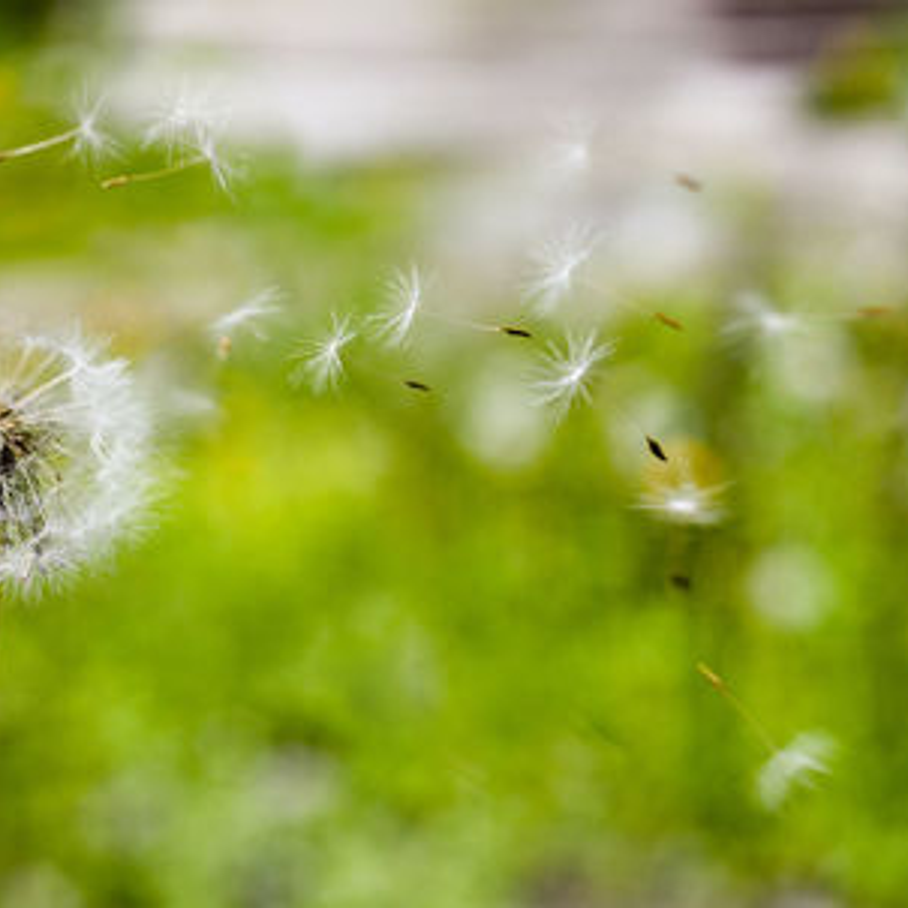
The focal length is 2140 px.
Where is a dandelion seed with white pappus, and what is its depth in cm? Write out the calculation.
Position in the image: (184, 163)
Edge pixels: (103, 181), (227, 157)
Apparent size = sqrt((227 - 103)^2 + (181 - 157)^2) = 126 px
True size: about 2.0 cm
Distance = focal length * true size / apparent size = 2140 * 2.0 / 126 = 34.0 cm
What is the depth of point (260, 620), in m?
0.68
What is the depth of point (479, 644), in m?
0.67
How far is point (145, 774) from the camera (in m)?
0.60
